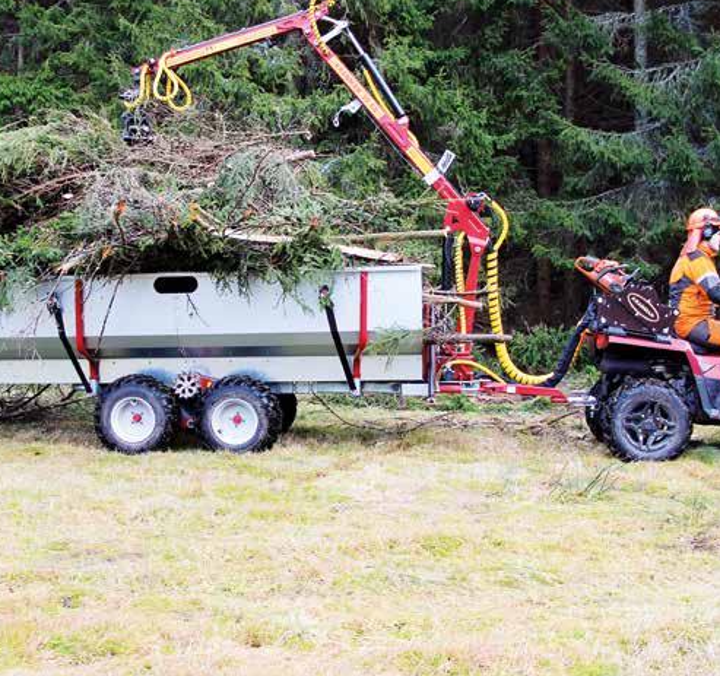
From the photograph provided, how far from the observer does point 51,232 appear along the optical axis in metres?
9.99

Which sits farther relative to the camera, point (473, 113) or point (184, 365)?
point (473, 113)

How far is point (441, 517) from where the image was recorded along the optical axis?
7320 millimetres

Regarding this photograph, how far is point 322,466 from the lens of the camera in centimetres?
933

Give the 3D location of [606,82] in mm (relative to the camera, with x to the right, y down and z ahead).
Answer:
(3595, -3722, 17615)

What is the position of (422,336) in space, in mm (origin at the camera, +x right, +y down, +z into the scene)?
(502, -12, 9705)

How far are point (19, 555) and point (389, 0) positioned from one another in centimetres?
1197

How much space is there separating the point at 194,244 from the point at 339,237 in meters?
1.23

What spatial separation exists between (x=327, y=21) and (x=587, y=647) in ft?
25.8

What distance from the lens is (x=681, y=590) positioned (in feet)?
18.9

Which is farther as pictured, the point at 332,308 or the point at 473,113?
the point at 473,113

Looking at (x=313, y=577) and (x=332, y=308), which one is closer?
(x=313, y=577)

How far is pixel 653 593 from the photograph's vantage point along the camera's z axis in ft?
18.7

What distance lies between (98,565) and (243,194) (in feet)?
14.4

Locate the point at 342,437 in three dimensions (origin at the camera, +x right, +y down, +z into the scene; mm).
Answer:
(-160, 903, 11067)

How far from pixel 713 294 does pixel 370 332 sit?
2685mm

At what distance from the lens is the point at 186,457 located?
31.8 ft

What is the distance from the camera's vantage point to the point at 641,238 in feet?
55.5

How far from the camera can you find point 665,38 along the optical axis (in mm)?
17467

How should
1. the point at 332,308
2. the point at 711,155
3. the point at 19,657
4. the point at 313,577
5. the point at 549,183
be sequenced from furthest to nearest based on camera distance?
the point at 549,183
the point at 711,155
the point at 332,308
the point at 313,577
the point at 19,657

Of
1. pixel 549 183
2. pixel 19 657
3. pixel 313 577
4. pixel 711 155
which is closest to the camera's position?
pixel 19 657

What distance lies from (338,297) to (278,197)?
3.40ft

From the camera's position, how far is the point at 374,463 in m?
9.42
